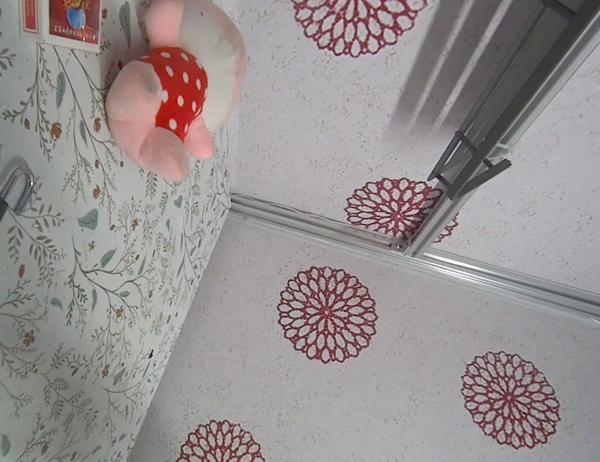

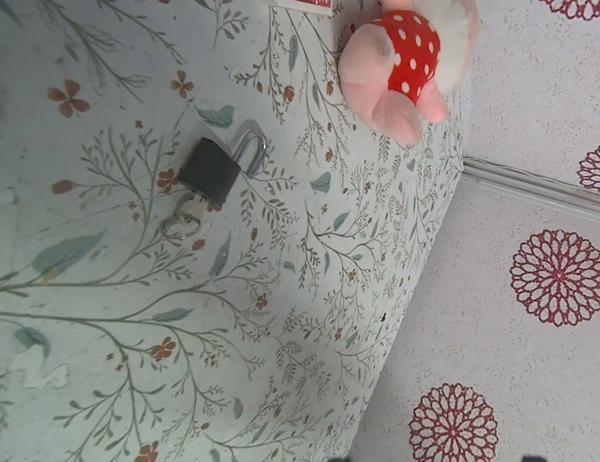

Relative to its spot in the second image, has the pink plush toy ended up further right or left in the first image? Left.
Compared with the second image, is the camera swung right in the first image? Yes.
